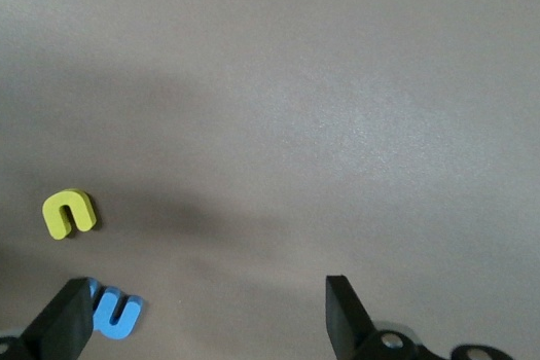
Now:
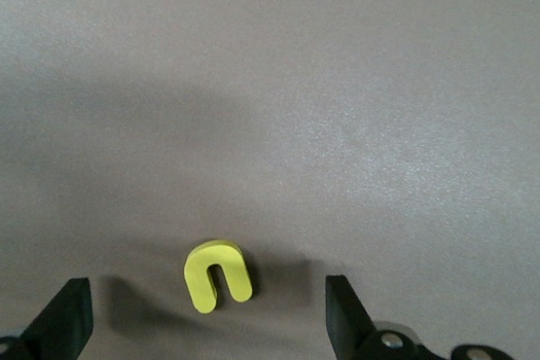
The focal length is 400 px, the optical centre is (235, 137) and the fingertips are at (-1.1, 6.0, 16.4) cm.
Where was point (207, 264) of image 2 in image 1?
[59, 205]
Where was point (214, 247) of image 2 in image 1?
[65, 192]
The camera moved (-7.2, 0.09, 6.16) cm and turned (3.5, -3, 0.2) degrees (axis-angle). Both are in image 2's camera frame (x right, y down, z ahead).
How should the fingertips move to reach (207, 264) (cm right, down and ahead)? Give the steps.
In image 1: (59, 205)
Lens distortion: small
With the camera's turn undone = (59, 205) rotated by (-3.5, 3, -0.2) degrees = (82, 229)
Disparity in x = 82 − 207 = -125 px
Pixels from centre = 82 − 235 = -153 px
Depth = (focal length × move right − pixels from centre × move ahead) ÷ disparity = (400 × (-7.2) − (-153) × 6.16) ÷ (-125) = (-2880 − (-942.48)) ÷ (-125) = -1937.52 ÷ (-125) = 15.5 cm
Right of the camera = (x − centre x) × depth ÷ focal length = (207 − 235) × 15.5 ÷ 400 = -1.1 cm
Down from the camera = (y − centre y) × depth ÷ focal length = (264 − 137) × 15.5 ÷ 400 = 4.9 cm
From the fingertips = (right, down, depth) − fingertips = (-1.1, 4.9, 15.5) − (-1.1, 6.0, 16.4) = (0.0, -1.1, -0.9) cm
Would closing now pinch that exact spot? maybe
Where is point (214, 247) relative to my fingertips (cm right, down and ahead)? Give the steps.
In image 1: (65, 192)
Lens distortion: small
With the camera's turn undone = (65, 192) rotated by (-3.5, 3, -0.2) degrees = (88, 216)
Disparity in x = 88 − 214 = -126 px
Pixels from centre = 88 − 235 = -147 px
Depth = (focal length × move right − pixels from centre × move ahead) ÷ disparity = (400 × (-7.2) − (-147) × 6.16) ÷ (-126) = (-2880 − (-905.52)) ÷ (-126) = -1974.48 ÷ (-126) = 15.7 cm
Right of the camera = (x − centre x) × depth ÷ focal length = (214 − 235) × 15.7 ÷ 400 = -0.8 cm
Down from the camera = (y − centre y) × depth ÷ focal length = (247 − 137) × 15.7 ÷ 400 = 4.3 cm
From the fingertips = (right, down, depth) − fingertips = (-0.8, 4.3, 15.7) − (-1.1, 6.0, 16.4) = (0.3, -1.7, -0.7) cm
Would closing now pinch that exact spot? maybe
